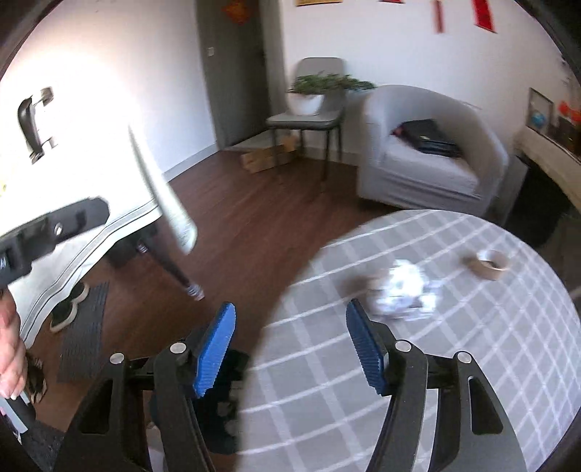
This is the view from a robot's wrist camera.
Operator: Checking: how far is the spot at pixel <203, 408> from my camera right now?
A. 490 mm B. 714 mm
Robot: A
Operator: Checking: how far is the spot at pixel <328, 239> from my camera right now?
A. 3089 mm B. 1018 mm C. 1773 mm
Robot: B
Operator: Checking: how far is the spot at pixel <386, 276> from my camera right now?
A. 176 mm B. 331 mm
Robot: A
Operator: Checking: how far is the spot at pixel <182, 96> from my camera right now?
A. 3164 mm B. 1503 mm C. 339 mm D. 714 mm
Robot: B
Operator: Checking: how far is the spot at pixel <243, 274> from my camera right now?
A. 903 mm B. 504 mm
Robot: A
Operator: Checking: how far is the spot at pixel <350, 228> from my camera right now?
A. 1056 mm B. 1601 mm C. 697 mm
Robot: A
